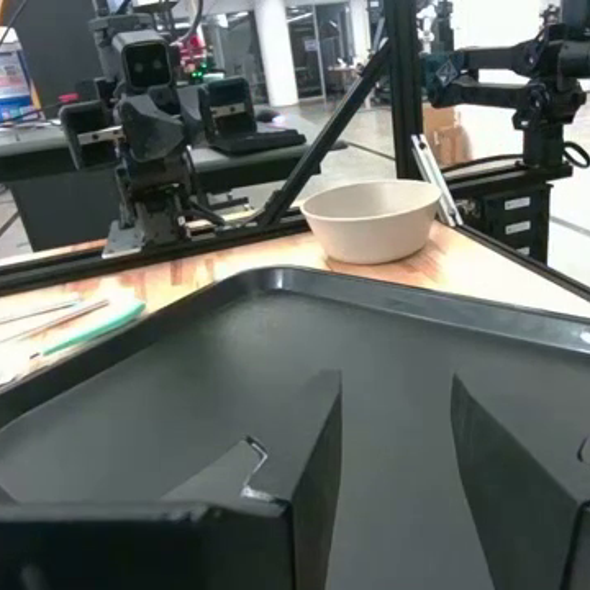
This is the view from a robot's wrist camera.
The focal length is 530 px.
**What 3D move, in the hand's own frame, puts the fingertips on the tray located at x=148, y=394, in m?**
Left: 0.170 metres, down: 0.158 metres, forward: 0.272 metres

